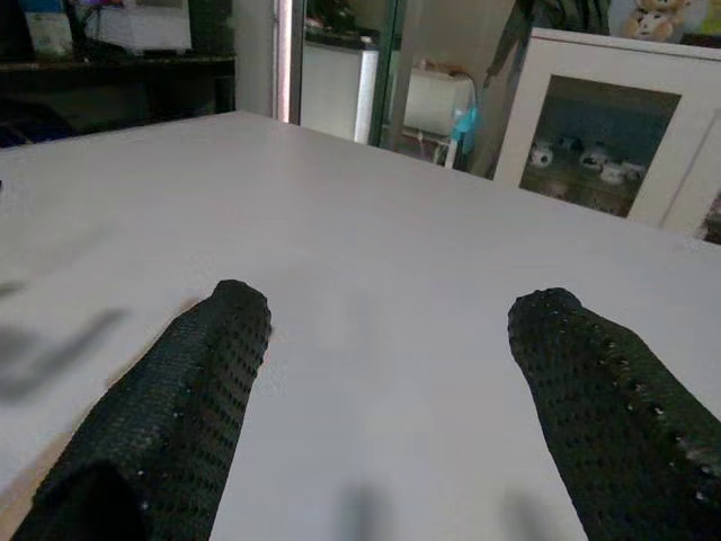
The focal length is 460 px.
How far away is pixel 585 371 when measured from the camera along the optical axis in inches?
2.94

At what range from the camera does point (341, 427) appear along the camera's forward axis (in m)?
0.212

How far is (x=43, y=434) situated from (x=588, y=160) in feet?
3.111

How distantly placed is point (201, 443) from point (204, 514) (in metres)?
0.012

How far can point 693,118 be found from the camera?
0.754m

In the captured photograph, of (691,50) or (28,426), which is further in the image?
(691,50)

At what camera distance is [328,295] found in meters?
0.307

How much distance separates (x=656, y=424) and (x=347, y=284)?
267 millimetres

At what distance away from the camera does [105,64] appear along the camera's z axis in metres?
0.969

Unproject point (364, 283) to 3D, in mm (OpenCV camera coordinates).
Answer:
(4, 13, 326)

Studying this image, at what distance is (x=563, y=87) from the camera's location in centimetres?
83.9

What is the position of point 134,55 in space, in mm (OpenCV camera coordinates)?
(-509, -476, 1023)

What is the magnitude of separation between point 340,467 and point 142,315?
0.153 m

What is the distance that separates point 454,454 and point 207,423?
0.164 metres

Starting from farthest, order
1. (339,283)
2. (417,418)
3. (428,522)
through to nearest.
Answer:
(339,283), (417,418), (428,522)

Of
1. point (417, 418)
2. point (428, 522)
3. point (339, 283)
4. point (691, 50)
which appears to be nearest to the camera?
point (428, 522)

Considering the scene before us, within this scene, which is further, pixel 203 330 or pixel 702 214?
pixel 702 214

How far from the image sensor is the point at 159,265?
31.9cm

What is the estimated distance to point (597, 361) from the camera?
7.2 centimetres

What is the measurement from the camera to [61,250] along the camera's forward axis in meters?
0.322

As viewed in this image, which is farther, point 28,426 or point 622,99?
point 622,99

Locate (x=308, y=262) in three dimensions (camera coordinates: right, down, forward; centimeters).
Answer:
(-3.9, -0.3, 34.4)

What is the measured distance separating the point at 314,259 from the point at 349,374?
126 mm
